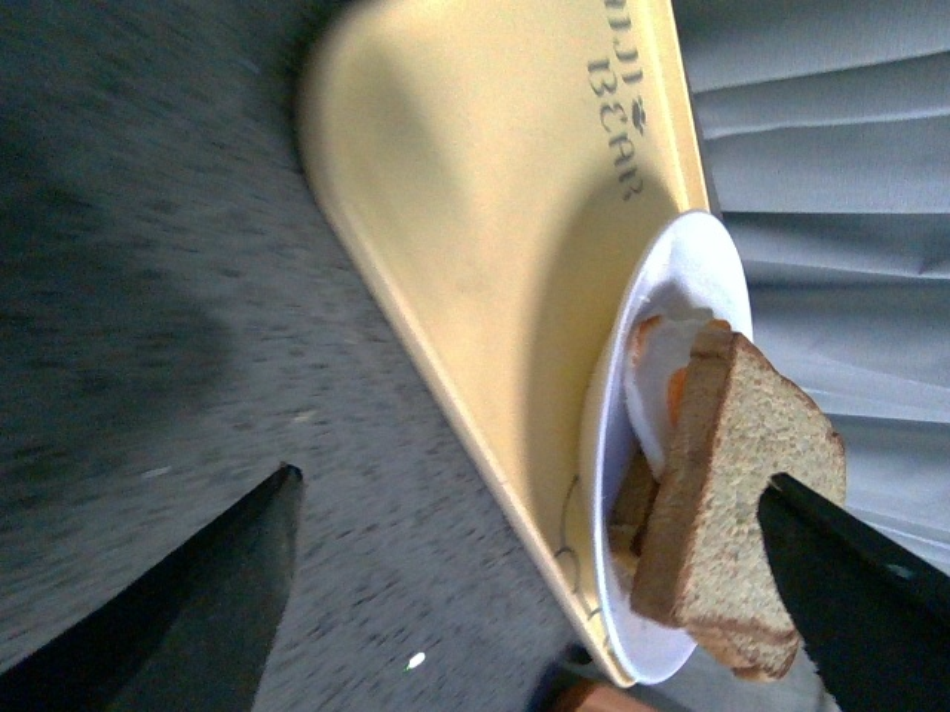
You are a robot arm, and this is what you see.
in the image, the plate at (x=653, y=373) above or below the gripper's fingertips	above
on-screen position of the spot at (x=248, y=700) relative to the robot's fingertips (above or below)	below
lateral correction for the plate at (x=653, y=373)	right
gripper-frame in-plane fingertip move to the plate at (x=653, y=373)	right 2.6 inches, then down 2.3 inches
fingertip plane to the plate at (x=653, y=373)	5.4 inches
